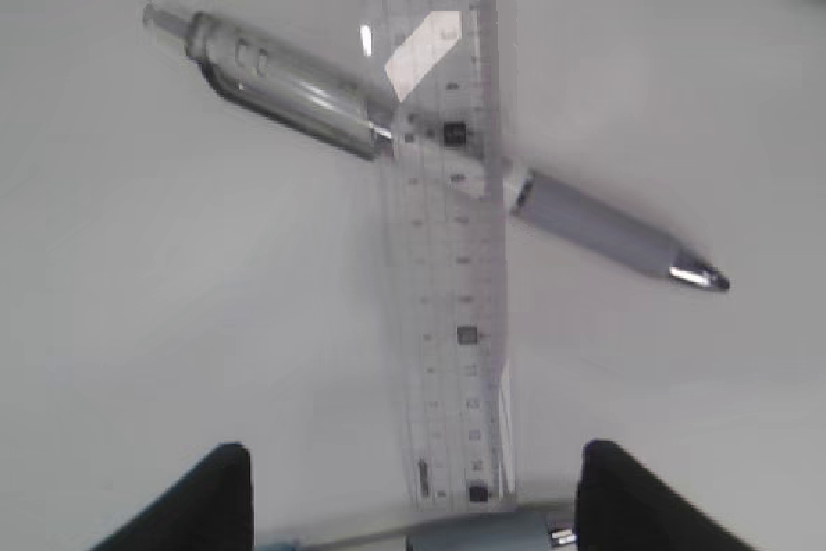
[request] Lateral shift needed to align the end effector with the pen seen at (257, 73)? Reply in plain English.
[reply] For the fingers to line up with the pen seen at (257, 73), the hand should shift 3cm left.
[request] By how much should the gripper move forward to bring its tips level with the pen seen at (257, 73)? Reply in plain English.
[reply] In the gripper's forward direction, the gap from the tips to the pen seen at (257, 73) measures 6cm.
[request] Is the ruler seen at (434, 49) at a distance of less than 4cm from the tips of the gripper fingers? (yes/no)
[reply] no
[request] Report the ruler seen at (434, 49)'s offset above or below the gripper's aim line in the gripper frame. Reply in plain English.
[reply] In the end effector's frame, the vertical correction needed to align with the ruler seen at (434, 49) is 7cm up.
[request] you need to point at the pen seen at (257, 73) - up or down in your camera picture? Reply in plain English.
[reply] Judging by the wrist camera, the tool tip reaches alignment with the pen seen at (257, 73) by moving up.
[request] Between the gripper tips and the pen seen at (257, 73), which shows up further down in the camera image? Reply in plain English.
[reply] In the camera image, the gripper tips appear further down.
